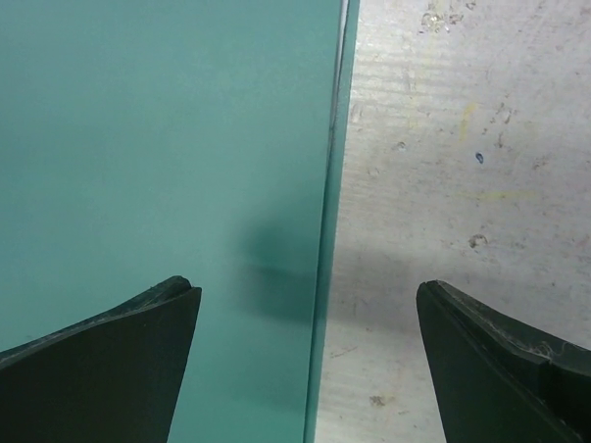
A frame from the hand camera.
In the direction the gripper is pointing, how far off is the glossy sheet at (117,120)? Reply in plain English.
The gripper's remaining advance to be level with the glossy sheet at (117,120) is 7.7 centimeters.

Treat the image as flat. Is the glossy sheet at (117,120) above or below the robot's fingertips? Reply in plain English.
In the image, the glossy sheet at (117,120) is above the robot's fingertips.

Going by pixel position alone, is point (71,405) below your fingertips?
Yes.

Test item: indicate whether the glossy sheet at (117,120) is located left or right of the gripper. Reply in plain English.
With respect to the fingers, the glossy sheet at (117,120) is located on the left.

